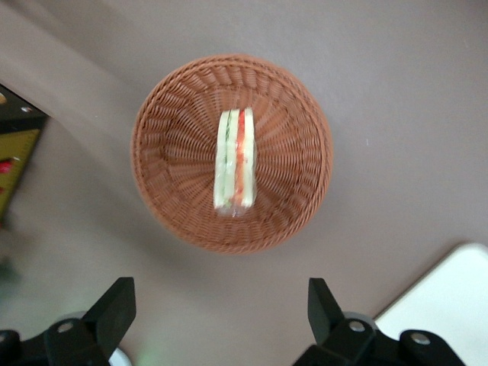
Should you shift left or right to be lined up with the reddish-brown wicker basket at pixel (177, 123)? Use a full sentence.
The lateral correction needed for the reddish-brown wicker basket at pixel (177, 123) is to the left.
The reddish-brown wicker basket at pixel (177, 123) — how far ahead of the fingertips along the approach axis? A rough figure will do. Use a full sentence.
The axial distance from the jaws to the reddish-brown wicker basket at pixel (177, 123) is 32 centimetres.
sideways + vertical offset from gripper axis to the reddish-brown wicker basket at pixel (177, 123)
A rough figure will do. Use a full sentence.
The in-plane displacement from the gripper axis to the reddish-brown wicker basket at pixel (177, 123) amounts to 9 centimetres left and 10 centimetres up.
